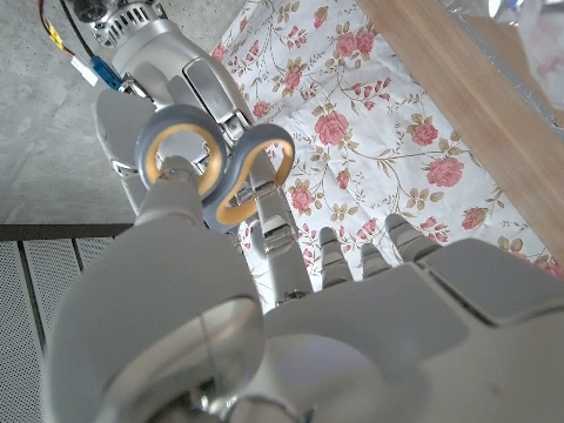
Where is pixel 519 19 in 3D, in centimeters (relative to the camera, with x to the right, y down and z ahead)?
(7.5, -5.5, 8.0)

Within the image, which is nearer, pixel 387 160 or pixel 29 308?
pixel 387 160

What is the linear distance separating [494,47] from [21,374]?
5.198 ft

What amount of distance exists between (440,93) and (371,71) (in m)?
0.199

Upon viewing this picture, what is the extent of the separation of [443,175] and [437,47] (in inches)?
9.37

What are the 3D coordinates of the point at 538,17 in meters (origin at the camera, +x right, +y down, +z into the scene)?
(0.076, -0.053, 0.075)

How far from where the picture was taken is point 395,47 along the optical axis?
55.1 centimetres

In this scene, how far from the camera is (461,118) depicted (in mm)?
448

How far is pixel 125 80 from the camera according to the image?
216 millimetres

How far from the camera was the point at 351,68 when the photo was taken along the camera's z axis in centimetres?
64.8

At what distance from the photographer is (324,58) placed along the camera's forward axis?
690mm

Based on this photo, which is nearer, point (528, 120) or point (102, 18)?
point (102, 18)

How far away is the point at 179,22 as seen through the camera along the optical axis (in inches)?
34.80

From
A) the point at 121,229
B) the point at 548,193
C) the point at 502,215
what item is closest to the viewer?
the point at 548,193

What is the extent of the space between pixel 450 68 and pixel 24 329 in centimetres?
159.3

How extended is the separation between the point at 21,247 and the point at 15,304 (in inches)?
9.57

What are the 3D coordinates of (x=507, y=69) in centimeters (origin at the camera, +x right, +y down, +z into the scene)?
(23.6, -13.6, 26.6)

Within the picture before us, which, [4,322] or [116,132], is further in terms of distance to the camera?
[4,322]

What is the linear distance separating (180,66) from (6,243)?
1.489 meters

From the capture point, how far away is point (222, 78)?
214mm

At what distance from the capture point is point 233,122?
0.224m

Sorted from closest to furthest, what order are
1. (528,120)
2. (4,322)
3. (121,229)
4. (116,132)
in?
(116,132), (528,120), (4,322), (121,229)

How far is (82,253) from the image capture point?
141.2 cm
